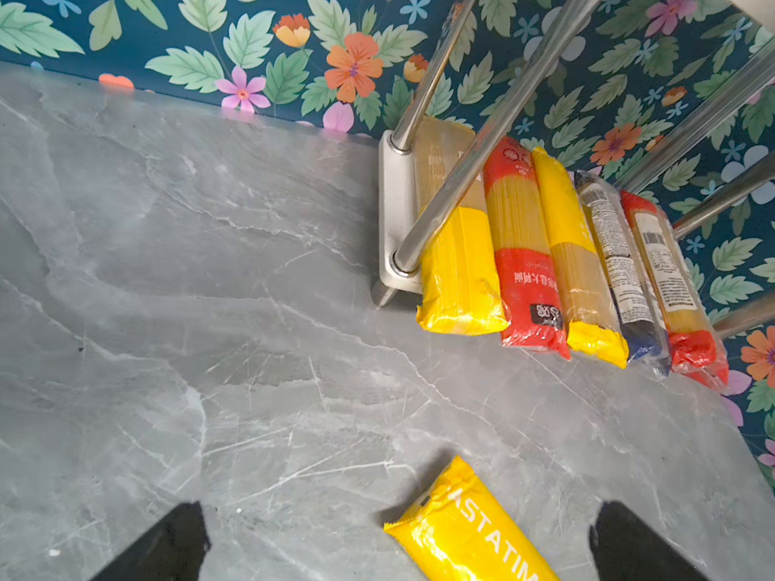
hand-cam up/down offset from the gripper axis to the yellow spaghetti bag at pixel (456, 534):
0.226 meters down
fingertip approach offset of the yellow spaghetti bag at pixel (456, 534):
0.150 meters
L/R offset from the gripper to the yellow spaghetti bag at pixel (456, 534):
0.040 meters to the right
